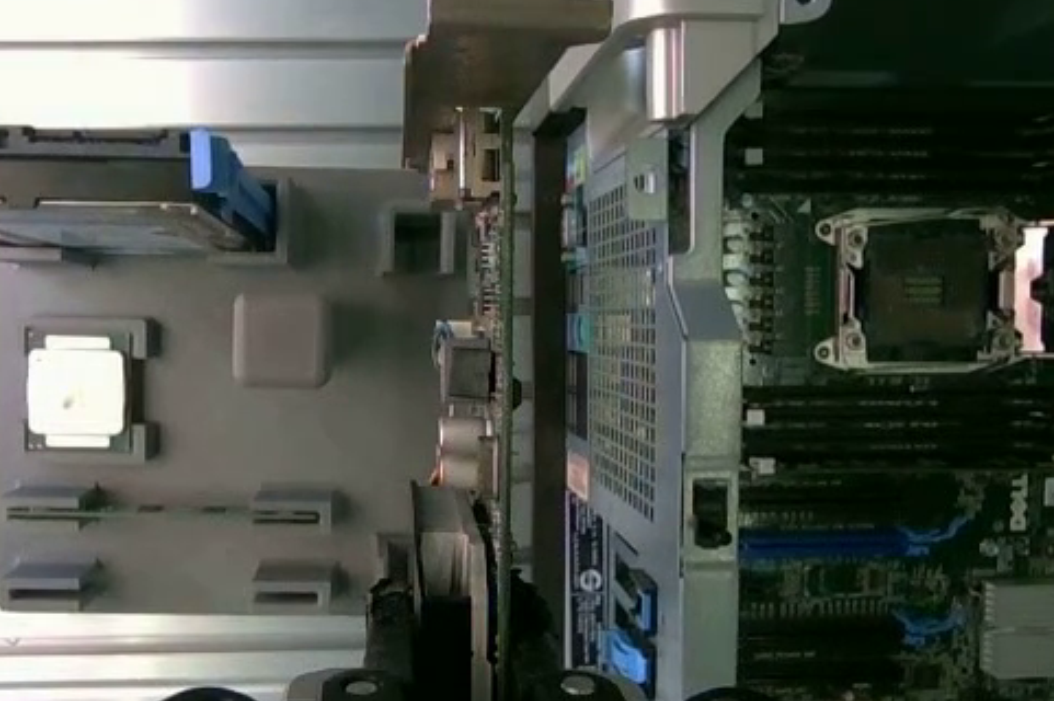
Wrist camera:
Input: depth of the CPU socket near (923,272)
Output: Looks like 39.1 cm.
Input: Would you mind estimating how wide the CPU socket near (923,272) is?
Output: Just about 8.2 cm.
